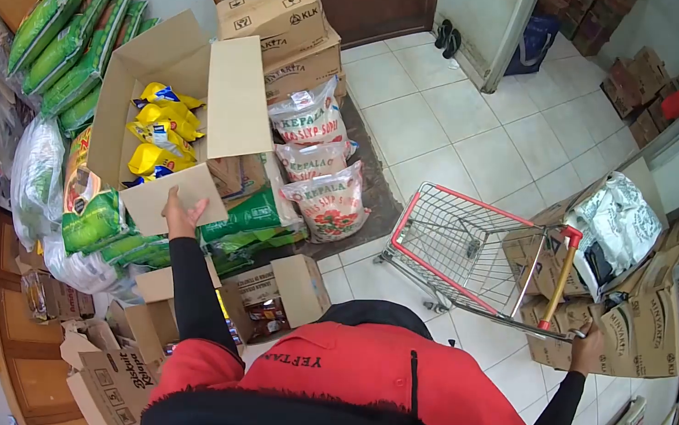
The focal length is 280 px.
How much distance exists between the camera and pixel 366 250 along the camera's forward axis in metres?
1.349

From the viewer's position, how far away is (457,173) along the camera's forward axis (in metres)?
1.457

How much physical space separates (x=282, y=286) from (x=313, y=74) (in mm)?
819

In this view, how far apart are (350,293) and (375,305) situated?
916 mm

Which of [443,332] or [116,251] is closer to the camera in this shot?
[116,251]

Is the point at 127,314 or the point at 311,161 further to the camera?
the point at 311,161

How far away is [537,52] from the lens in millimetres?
1445

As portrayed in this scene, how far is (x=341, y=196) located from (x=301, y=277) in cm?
35.0

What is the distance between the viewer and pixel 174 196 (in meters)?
0.478

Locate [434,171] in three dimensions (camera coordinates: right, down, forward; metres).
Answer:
(0.522, -0.216, 1.479)

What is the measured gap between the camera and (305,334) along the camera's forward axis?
0.922ft

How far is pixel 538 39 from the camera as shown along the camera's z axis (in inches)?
54.56

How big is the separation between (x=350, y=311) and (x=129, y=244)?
79.8 centimetres

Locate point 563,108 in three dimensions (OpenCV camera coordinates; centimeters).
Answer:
(184.4, -78.6, 164.1)

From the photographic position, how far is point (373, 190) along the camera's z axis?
1496 millimetres

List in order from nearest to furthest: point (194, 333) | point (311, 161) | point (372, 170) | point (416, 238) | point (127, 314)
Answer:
point (194, 333)
point (127, 314)
point (416, 238)
point (311, 161)
point (372, 170)

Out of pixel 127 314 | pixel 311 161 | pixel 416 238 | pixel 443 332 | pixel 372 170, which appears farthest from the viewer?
pixel 372 170

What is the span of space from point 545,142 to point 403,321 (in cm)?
179.9

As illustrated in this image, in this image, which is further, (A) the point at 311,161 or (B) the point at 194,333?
(A) the point at 311,161

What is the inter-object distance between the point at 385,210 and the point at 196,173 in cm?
108.0

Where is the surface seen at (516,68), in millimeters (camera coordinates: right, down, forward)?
(1293, -998, 1541)

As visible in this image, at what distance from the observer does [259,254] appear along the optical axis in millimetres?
1384

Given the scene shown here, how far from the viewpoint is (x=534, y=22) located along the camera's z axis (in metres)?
1.321
